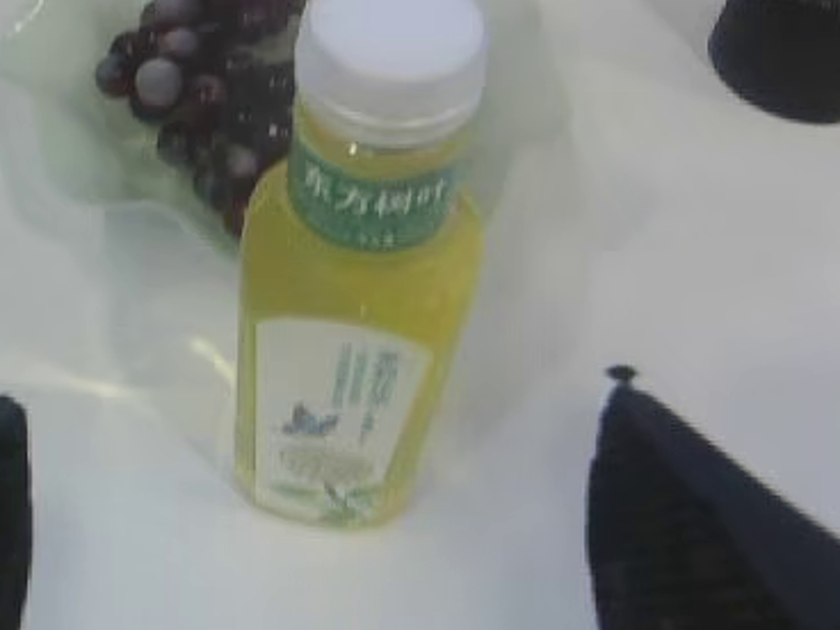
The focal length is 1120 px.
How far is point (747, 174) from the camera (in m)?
0.483
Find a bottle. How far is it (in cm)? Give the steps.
Pixel: (361, 238)
Endpoints: (248, 223), (477, 264)
Span in pixels = √((477 - 248)² + (264 - 223)²) = 233 px
Physical span ≈ 5.8 cm
Distance from the camera = focal length · physical span / span in pixels = 1120 · 5.8 / 233 = 27.9 cm
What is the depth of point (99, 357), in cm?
40.9
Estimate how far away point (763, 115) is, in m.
0.507
